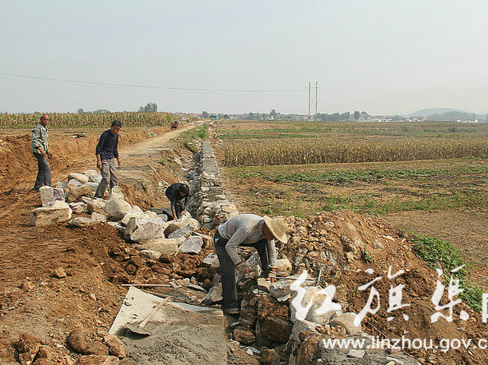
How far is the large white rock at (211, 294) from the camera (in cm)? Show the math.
Opposite edges: (221, 283), (206, 305)
Real size ≈ 33.6 cm
Size in the image = √((221 − 206)² + (305 − 283)²) = 27 px
Focal length ≈ 380 px
Distance = focal length × real size ÷ size in the image = 380 × 33.6 ÷ 27 = 472.9 cm
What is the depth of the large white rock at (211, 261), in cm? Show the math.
Opposite edges: (202, 262), (219, 262)
Real size ≈ 25.3 cm
Size in the image = 219 − 202 = 17 px
Distance = focal length × real size ÷ size in the image = 380 × 25.3 ÷ 17 = 565.5 cm
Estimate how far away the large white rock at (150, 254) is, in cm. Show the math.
Opposite edges: (139, 252), (161, 255)
Real size ≈ 34.0 cm
Size in the image = √((161 − 139)² + (255 − 252)²) = 22 px
Distance = focal length × real size ÷ size in the image = 380 × 34.0 ÷ 22 = 587.3 cm
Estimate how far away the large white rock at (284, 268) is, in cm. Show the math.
Opposite edges: (284, 258), (284, 276)
Real size ≈ 24.4 cm
Size in the image = 276 − 258 = 18 px
Distance = focal length × real size ÷ size in the image = 380 × 24.4 ÷ 18 = 515.1 cm
